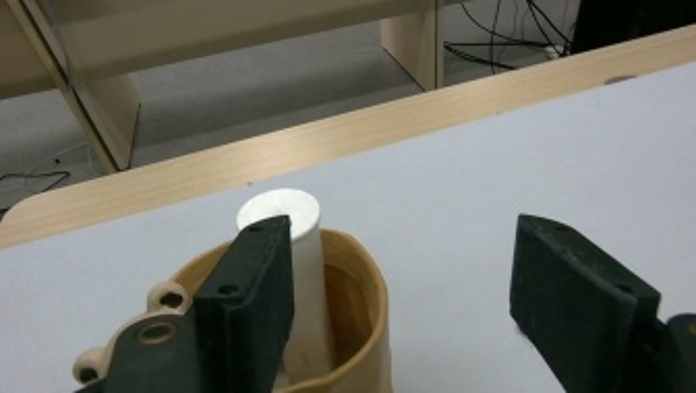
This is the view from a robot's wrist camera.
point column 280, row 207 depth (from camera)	0.5 feet.
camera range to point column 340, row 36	7.7 feet.
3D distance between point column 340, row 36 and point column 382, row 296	7.7 feet.
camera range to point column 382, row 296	0.4 feet.
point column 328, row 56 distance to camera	7.1 feet.
